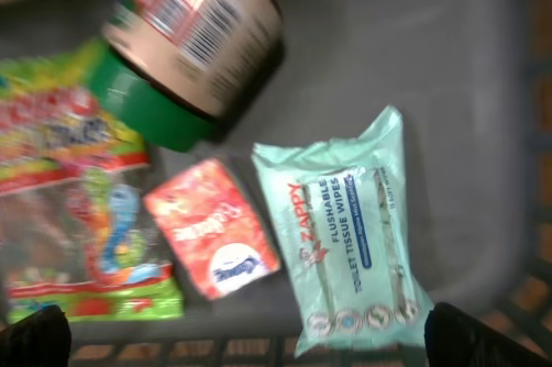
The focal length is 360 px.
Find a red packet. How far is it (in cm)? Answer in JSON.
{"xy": [200, 209], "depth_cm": 20.4}
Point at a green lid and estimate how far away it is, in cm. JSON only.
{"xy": [136, 103], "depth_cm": 16.0}
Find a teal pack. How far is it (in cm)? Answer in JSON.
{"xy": [332, 182], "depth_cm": 18.6}
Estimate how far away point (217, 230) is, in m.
0.20
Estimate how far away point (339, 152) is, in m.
0.19
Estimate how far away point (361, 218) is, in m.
0.18
